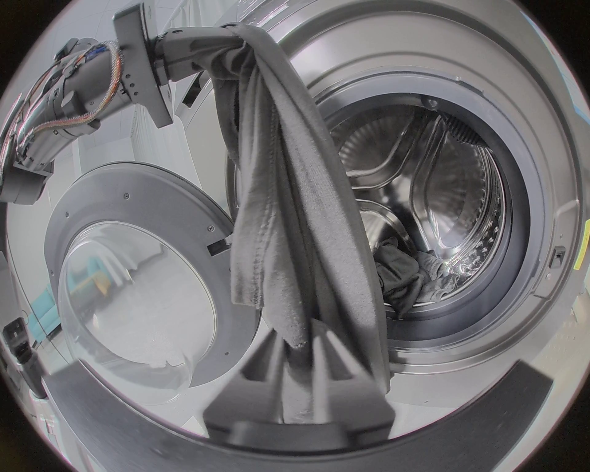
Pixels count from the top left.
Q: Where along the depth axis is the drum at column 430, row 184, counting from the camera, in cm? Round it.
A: 29
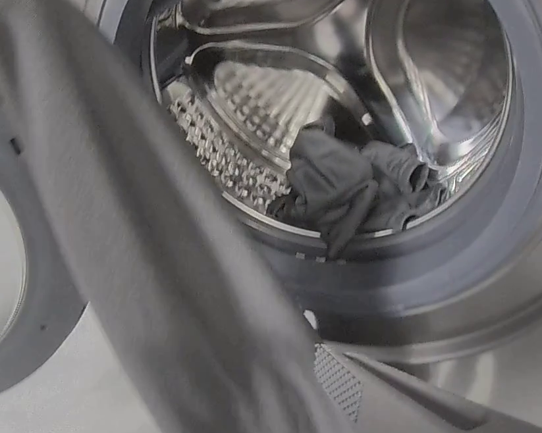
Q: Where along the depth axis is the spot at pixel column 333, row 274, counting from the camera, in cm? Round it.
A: 34
